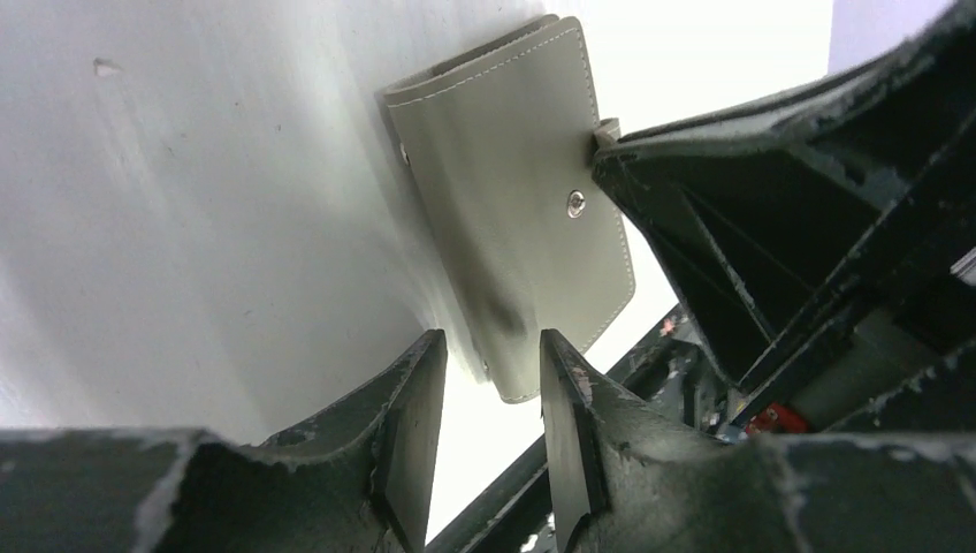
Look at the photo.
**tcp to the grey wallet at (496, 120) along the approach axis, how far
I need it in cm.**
3.3 centimetres

